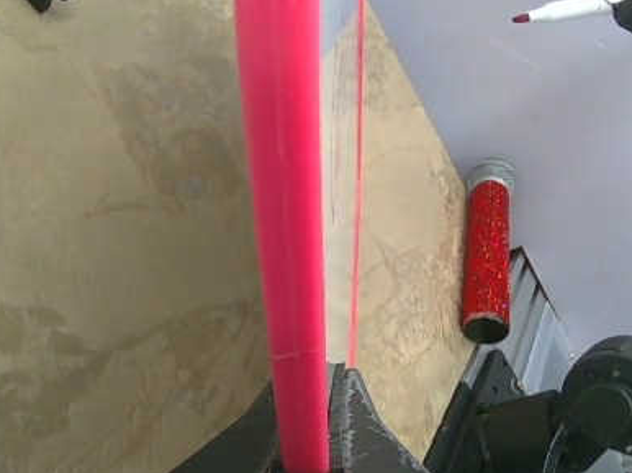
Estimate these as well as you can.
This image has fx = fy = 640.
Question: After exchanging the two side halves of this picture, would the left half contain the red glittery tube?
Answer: yes

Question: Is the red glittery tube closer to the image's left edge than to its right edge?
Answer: no

